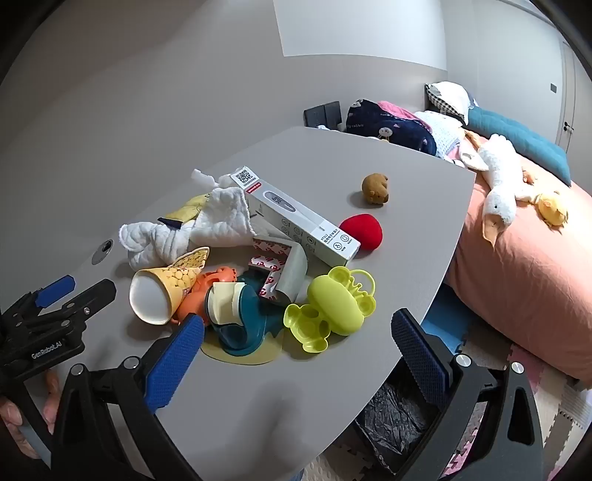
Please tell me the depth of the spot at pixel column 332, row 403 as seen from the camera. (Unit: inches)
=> 5.6 in
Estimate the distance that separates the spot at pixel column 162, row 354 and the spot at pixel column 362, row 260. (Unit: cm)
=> 20.4 cm
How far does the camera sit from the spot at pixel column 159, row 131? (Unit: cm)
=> 34.8 cm
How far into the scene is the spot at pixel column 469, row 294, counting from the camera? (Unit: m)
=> 0.744 m
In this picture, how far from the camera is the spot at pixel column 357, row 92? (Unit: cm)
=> 71.0 cm
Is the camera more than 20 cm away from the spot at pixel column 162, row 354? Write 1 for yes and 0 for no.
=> 0
